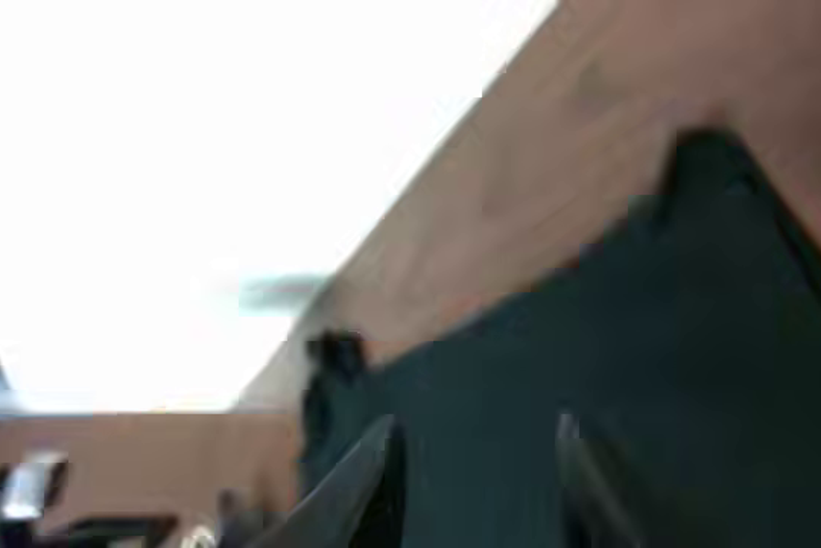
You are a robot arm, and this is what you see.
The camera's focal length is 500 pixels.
What is the distance that the fingertips are from the shirt located at [681, 335]? Roughly is fine. Write numbers in words. (Use absent if it's out of view.) One hundred forty-one millimetres.
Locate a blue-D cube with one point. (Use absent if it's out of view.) absent
